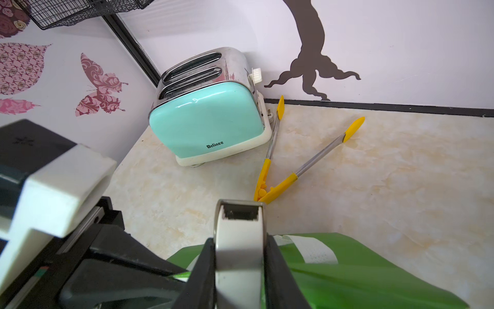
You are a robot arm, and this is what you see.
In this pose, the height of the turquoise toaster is 20.4 cm.
